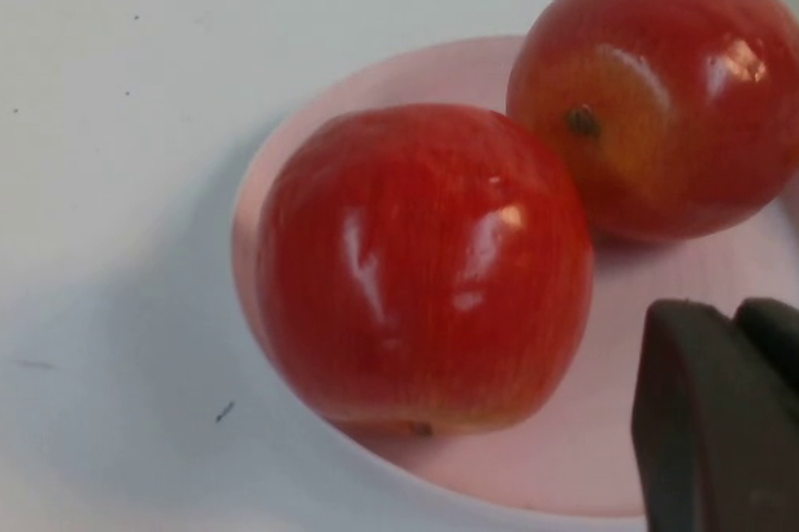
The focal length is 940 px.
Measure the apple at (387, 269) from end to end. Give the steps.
Physical span ≈ 7.6 cm
Endpoints: (256, 269), (591, 269)
Apparent span = 591 − 256 = 335 px
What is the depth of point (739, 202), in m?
0.246
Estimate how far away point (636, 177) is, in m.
0.241
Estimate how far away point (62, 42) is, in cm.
38.0
